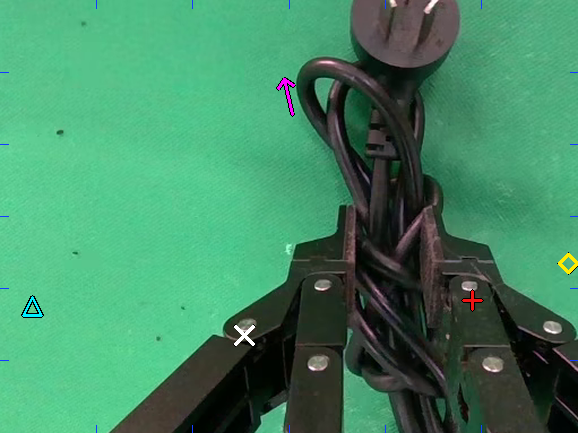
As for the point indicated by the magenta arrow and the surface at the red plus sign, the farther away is the point indicated by the magenta arrow.
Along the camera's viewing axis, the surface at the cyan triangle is 8.8 inches out.
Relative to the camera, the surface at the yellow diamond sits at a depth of 6.8 inches.
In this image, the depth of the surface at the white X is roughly 4.2 inches.
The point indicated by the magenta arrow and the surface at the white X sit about 4.5 inches from each other.
